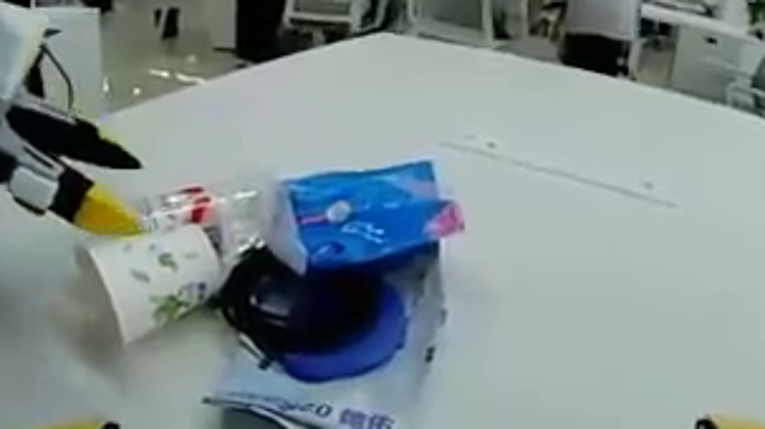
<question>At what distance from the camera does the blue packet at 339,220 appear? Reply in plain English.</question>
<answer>Somewhere near 35.3 centimeters.</answer>
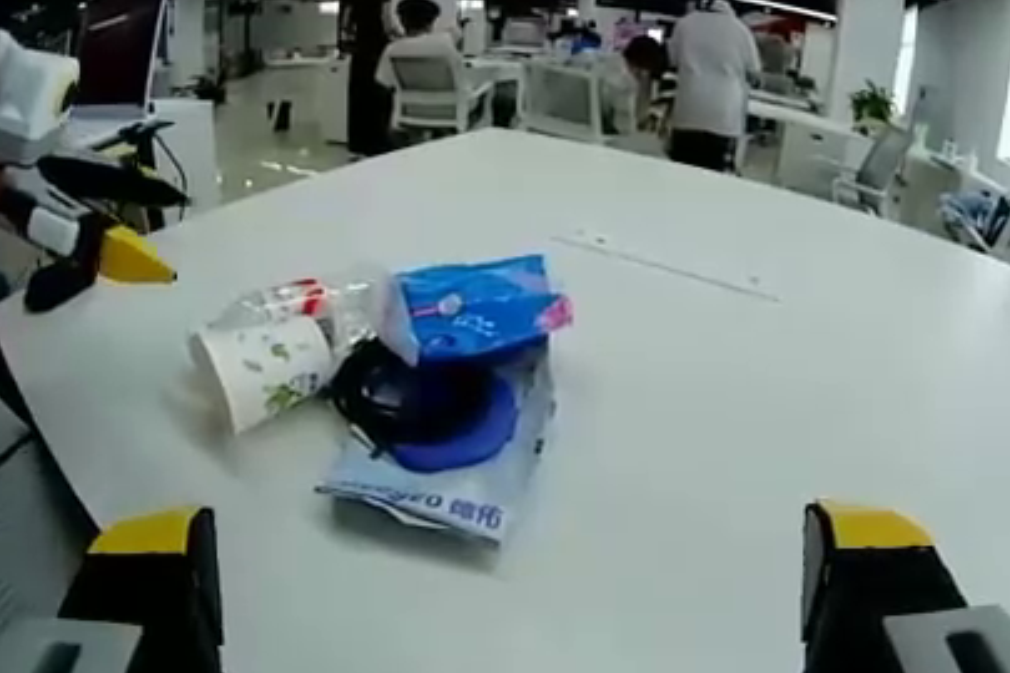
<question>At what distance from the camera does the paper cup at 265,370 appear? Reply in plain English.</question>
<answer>Somewhere near 29.3 centimeters.</answer>
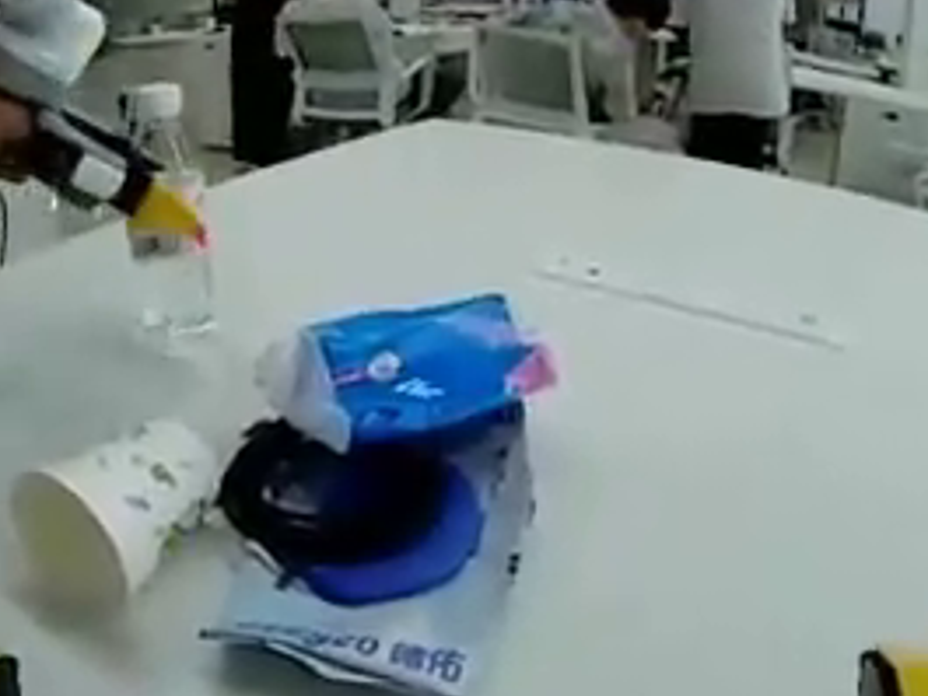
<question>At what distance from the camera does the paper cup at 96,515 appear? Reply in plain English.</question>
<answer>Somewhere near 26.6 centimeters.</answer>
